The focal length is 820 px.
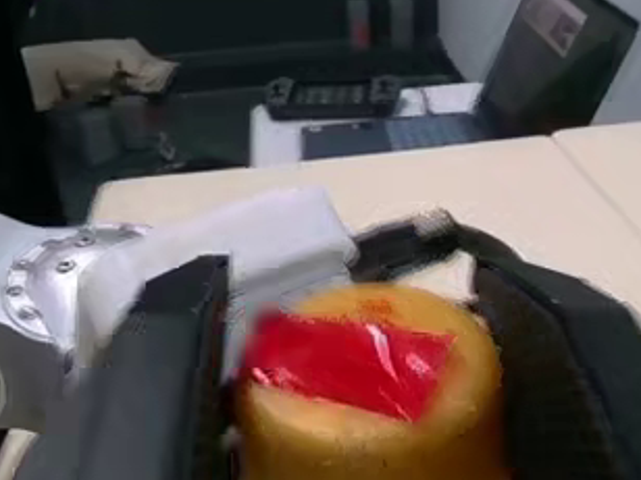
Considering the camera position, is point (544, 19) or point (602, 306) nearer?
point (602, 306)

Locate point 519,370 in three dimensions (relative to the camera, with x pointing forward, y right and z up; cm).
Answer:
(8.6, 2.0, -1.3)

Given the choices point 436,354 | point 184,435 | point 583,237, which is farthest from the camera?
point 583,237

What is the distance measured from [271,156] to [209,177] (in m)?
0.33

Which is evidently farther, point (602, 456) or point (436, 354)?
point (436, 354)

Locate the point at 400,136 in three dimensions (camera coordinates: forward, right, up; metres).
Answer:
(1.070, 0.103, 0.135)

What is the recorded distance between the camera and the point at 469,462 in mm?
84

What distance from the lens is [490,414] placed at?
8.5 centimetres

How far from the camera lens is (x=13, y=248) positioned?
0.24m

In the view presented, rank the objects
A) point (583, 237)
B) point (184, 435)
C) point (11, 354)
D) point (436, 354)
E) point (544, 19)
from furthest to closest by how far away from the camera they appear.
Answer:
point (544, 19), point (583, 237), point (11, 354), point (436, 354), point (184, 435)

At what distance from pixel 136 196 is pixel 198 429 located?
683 millimetres

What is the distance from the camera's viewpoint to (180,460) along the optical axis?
0.06m

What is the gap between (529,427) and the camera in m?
0.08

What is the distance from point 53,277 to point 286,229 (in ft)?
0.39

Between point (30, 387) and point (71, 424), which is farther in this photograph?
point (30, 387)

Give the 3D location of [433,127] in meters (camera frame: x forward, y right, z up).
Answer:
(1.078, 0.147, 0.147)

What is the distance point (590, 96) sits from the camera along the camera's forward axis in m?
0.86

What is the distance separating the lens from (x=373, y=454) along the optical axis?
3.13 inches

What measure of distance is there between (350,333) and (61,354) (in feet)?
0.47

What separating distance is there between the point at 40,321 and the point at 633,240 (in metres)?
0.43

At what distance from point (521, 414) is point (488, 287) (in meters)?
0.02

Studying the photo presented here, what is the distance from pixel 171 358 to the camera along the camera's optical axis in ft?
0.24

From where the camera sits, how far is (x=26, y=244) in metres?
0.24
